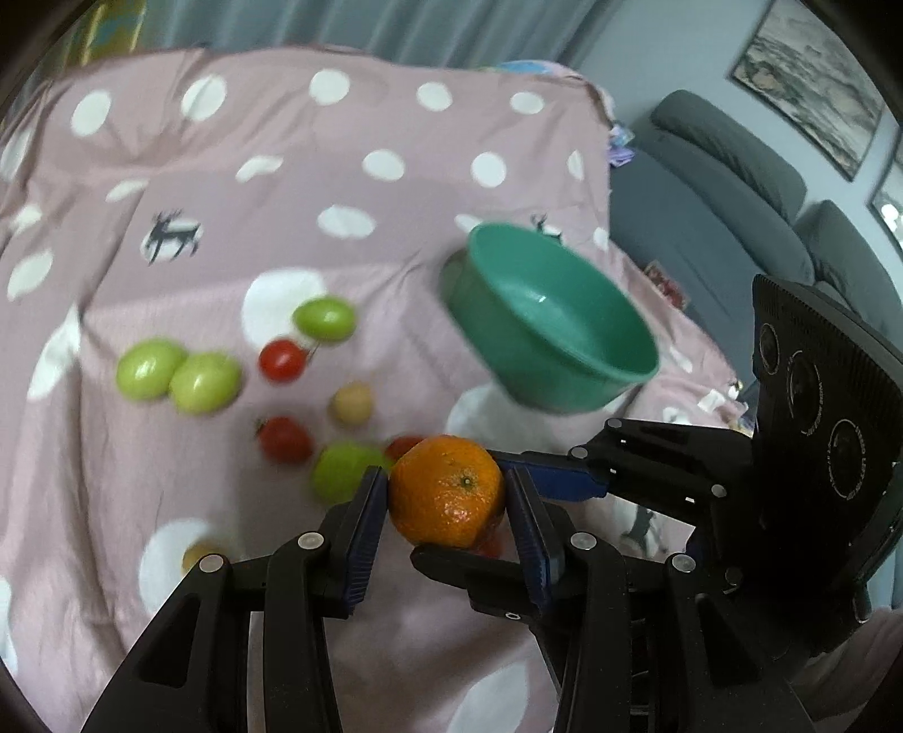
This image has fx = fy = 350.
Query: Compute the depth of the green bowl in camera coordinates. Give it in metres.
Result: 0.379 m
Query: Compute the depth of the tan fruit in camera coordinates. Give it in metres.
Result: 0.198 m
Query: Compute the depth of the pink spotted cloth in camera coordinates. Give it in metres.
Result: 0.338 m
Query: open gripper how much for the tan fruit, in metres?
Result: 0.028 m
